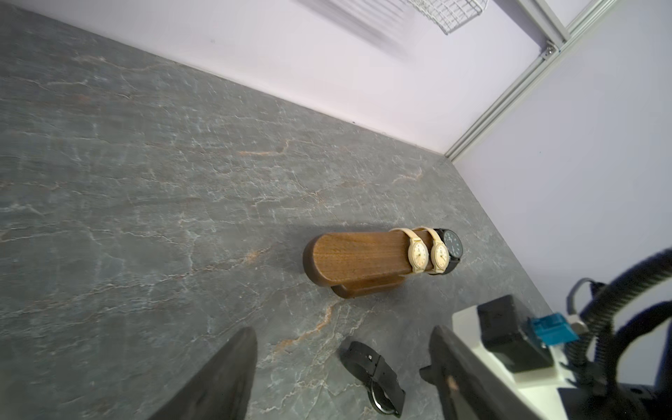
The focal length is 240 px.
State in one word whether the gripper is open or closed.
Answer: Open
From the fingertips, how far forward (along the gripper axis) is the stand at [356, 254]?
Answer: roughly 13.9 cm
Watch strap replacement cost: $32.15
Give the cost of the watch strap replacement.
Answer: $32.15
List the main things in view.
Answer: A wooden stand holding watches, a black-strapped watch lying on a grey marbled surface, a white wire basket, and parts of the gripper with black cables.
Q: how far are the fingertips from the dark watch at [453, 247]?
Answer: roughly 29.3 cm
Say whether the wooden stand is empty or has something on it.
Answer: The wooden stand has watches on it.
